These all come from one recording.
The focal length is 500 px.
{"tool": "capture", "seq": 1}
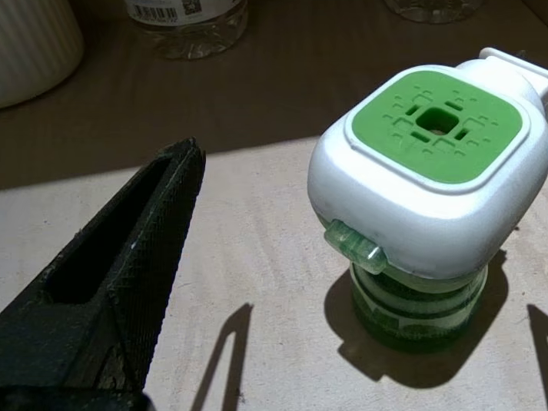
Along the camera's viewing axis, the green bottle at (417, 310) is 13.6 cm out.
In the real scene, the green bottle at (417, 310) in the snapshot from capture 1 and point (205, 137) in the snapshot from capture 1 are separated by 15.2 cm, point to point.
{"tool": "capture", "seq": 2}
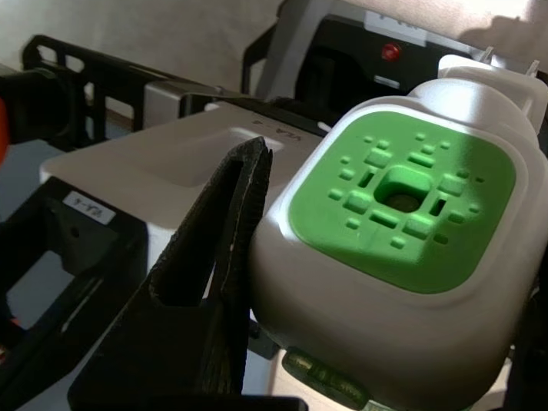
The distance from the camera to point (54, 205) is 37.5 cm.
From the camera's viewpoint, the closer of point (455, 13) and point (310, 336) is point (310, 336).
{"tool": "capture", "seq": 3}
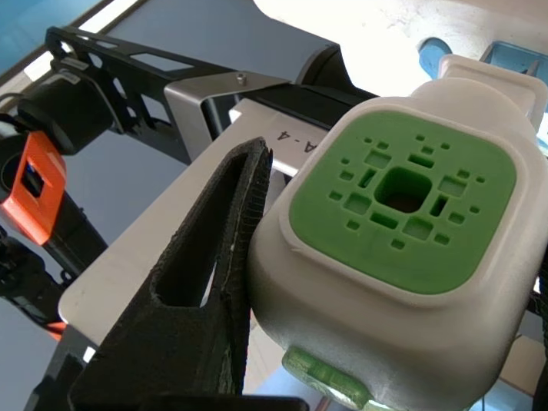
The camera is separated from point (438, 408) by 8.2 cm.
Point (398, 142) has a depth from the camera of 9.4 cm.
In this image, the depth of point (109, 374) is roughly 7.4 cm.
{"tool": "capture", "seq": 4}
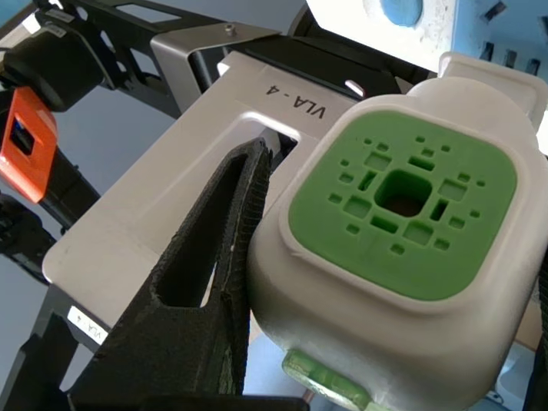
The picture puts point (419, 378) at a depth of 8.3 cm.
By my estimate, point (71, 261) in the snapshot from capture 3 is 73.5 cm from the camera.
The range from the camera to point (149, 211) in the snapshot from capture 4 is 40.1 cm.
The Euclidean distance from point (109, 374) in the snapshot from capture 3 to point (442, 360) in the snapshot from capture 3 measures 4.9 cm.
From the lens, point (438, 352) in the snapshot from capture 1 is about 16.1 cm away.
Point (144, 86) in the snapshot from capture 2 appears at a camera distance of 63.3 cm.
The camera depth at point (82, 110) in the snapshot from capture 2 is 70.4 cm.
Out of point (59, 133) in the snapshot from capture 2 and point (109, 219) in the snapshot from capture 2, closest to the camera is point (109, 219) in the snapshot from capture 2.
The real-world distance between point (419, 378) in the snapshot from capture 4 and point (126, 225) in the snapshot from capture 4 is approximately 34.2 cm.
